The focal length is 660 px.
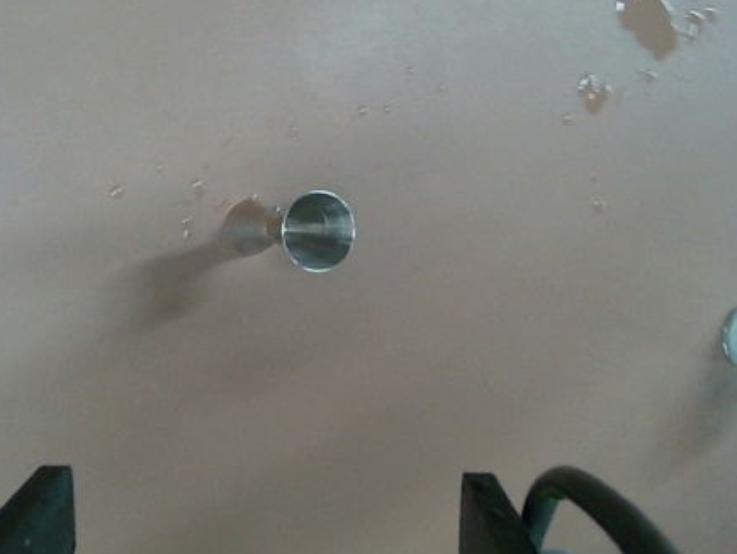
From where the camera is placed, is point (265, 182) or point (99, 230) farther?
point (265, 182)

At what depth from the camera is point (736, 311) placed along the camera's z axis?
786 mm

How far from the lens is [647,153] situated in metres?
0.694

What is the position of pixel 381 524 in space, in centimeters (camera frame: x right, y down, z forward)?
(1.0, 21.0, 57.1)

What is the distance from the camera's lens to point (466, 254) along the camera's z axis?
1.935 ft

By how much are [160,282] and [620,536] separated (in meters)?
0.383

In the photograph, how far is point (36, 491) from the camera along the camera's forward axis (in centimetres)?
13.2

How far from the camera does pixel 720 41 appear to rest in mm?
736

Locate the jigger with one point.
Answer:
(301, 230)

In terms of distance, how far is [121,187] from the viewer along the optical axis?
0.437 meters

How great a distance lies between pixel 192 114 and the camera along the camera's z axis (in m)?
0.457

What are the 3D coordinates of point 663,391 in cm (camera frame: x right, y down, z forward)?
(31.4, 12.2, 73.8)

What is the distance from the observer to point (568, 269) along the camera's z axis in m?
0.653

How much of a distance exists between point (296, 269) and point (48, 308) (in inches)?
7.15

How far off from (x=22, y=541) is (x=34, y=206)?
1.119 feet

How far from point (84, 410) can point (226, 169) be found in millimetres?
197

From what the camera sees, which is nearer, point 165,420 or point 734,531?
point 165,420

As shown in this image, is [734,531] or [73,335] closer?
[73,335]
